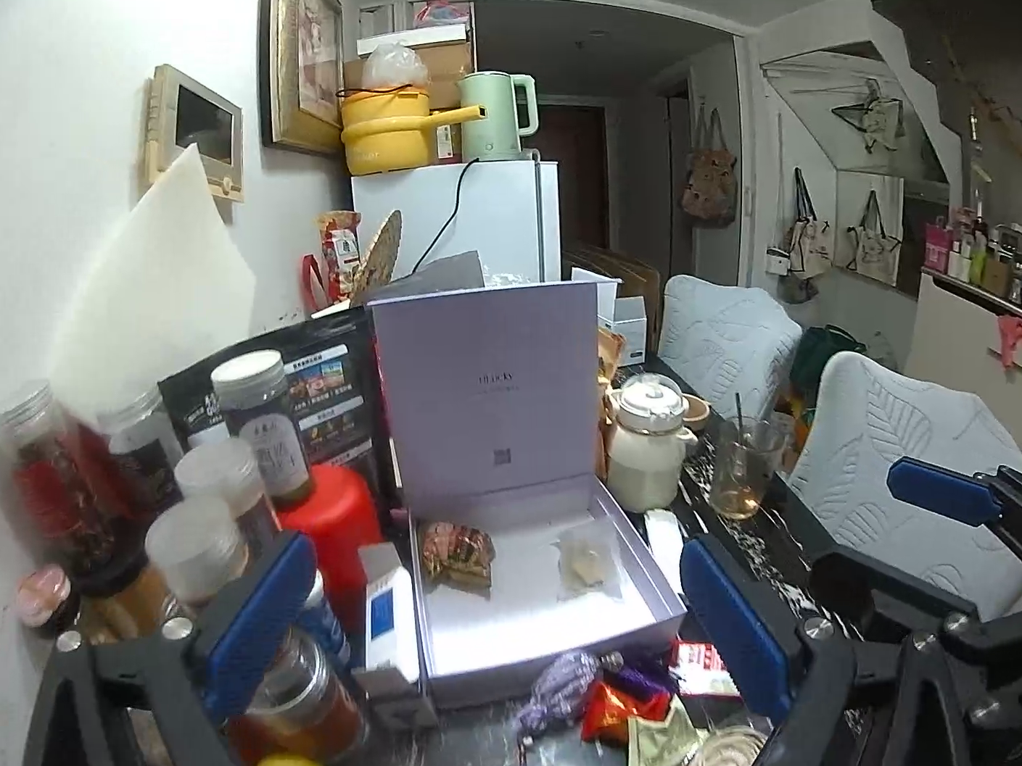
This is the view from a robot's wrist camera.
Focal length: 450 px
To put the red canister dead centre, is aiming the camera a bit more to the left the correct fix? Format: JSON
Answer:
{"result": "yes"}
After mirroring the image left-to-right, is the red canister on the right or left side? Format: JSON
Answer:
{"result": "right"}
